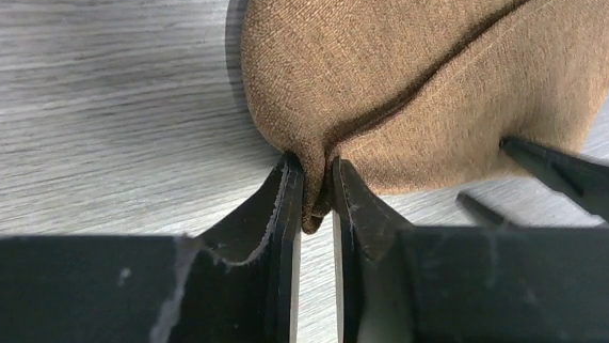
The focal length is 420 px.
Q: Does the end effector need a leftward or rightward shift to align with the cloth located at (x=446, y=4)?
A. right B. left
A: A.
Q: how far do the fingers have to go forward to get to the cloth
A. 9.1 cm B. 4.7 cm
A: B.
